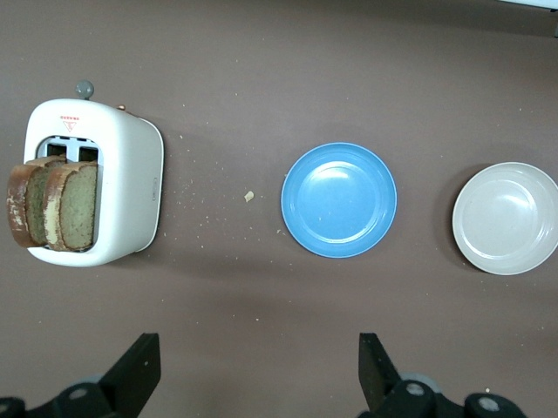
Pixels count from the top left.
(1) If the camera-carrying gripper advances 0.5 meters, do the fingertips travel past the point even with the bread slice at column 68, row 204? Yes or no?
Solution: Yes.
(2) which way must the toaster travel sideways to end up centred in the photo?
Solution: Right.
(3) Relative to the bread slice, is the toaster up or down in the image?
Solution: Up.
